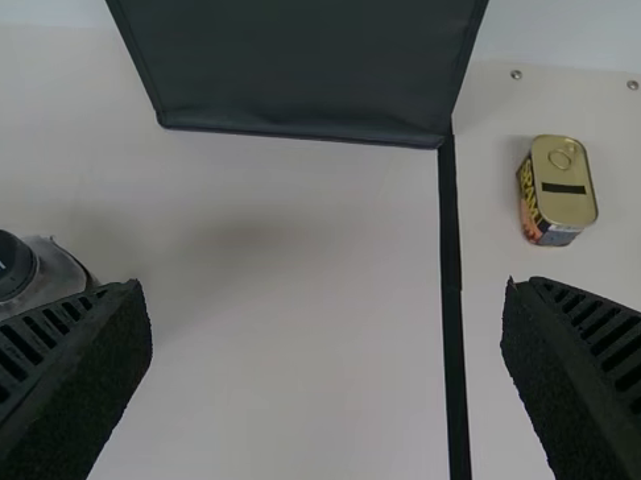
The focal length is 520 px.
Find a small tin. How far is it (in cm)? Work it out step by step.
Position in the image: (554, 176)
Edges: (552, 135), (562, 246)
Apparent span = √((562 − 552)² + (246 − 135)²) = 111 px
Physical span ≈ 10.7 cm
Distance from the camera = focal length × physical span / apparent span = 520 × 10.7 / 111 = 50.1 cm
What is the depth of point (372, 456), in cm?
40.7
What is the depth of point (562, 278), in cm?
48.8
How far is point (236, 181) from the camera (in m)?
0.504
